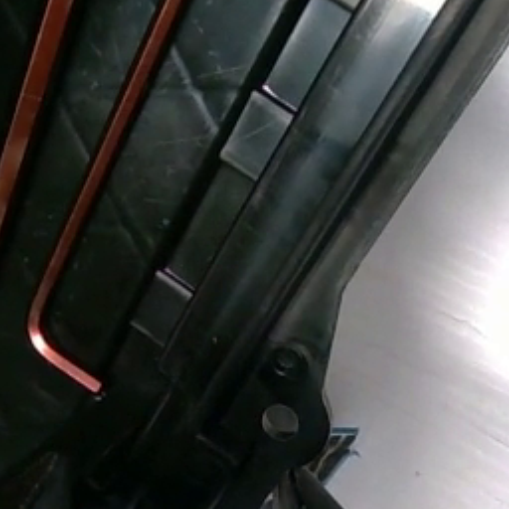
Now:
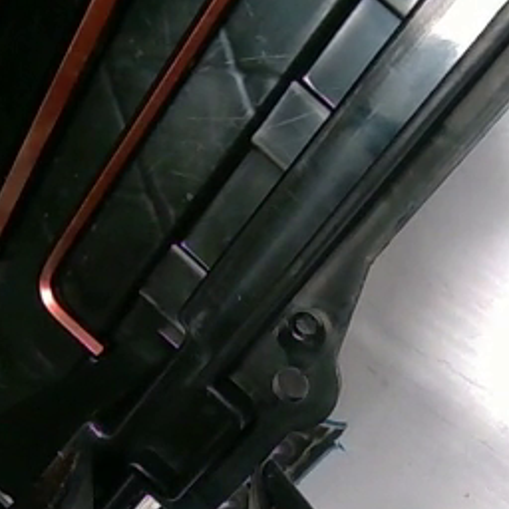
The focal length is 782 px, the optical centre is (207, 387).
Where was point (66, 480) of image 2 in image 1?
on the gripper
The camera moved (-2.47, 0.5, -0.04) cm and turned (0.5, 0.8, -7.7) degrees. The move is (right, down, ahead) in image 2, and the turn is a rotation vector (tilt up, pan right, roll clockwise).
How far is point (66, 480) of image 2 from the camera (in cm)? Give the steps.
Same point in image 1: it moves with the camera, so can't triangulate
Depth by eye ≈ 12.8 cm
